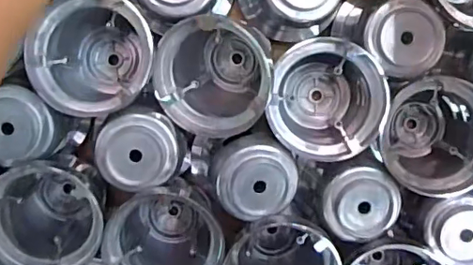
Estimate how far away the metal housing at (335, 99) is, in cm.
43.7
